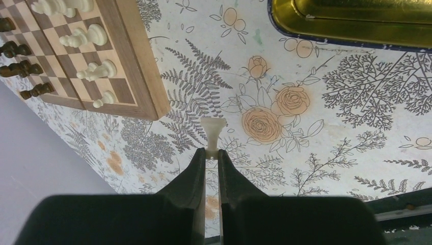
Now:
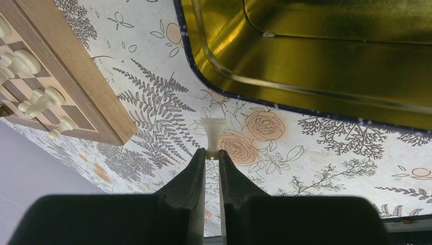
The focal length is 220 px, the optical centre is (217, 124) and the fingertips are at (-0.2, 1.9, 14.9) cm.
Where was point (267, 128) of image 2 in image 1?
[294, 103]
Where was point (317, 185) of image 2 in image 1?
[332, 162]
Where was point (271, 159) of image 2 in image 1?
[293, 135]
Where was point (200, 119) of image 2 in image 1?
[235, 96]
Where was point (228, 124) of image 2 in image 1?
[259, 100]
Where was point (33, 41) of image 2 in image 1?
[110, 16]
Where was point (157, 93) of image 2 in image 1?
[201, 71]
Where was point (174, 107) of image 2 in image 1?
[213, 85]
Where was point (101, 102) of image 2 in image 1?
[148, 77]
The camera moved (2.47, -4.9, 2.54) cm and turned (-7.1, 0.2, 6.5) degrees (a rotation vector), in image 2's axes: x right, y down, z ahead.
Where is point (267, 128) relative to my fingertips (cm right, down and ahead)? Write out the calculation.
Match in image 1: (294, 103)
Lens distortion: small
Without the rotation = (294, 103) rotated by (7.1, -0.2, -6.5) degrees = (290, 66)
Shift in y = 66 - 128 = -62 px
Pixels from centre = 66 - 124 = -58 px
Depth = (focal length * move down - pixels from centre * move ahead) / shift = (220 * (-4.9) - (-58) * 2.54) / (-62) = (-1078 - (-147.32)) / (-62) = -930.68 / (-62) = 15.0 cm
Right of the camera = (x - centre x) * depth / focal length = (267 - 217) * 15.0 / 220 = 3.4 cm
Down from the camera = (y - centre y) * depth / focal length = (128 - 124) * 15.0 / 220 = 0.3 cm
From the fingertips = (right, down, depth) - fingertips = (3.4, 0.3, 15.0) - (-0.2, 1.9, 14.9) = (3.6, -1.6, 0.1) cm
Between the fingers? maybe
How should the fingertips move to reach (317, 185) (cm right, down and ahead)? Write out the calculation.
Match in image 1: (332, 162)
Lens distortion: small
Without the rotation = (332, 162) rotated by (7.1, -0.2, -6.5) degrees = (332, 121)
Shift in y = 121 - 185 = -64 px
Pixels from centre = 121 - 124 = -3 px
Depth = (focal length * move down - pixels from centre * move ahead) / shift = (220 * (-4.9) - (-3) * 2.54) / (-64) = (-1078 - (-7.62)) / (-64) = -1070.38 / (-64) = 16.7 cm
Right of the camera = (x - centre x) * depth / focal length = (317 - 217) * 16.7 / 220 = 7.6 cm
Down from the camera = (y - centre y) * depth / focal length = (185 - 124) * 16.7 / 220 = 4.6 cm
From the fingertips = (right, down, depth) - fingertips = (7.6, 4.6, 16.7) - (-0.2, 1.9, 14.9) = (7.8, 2.7, 1.8) cm
Between the fingers? no
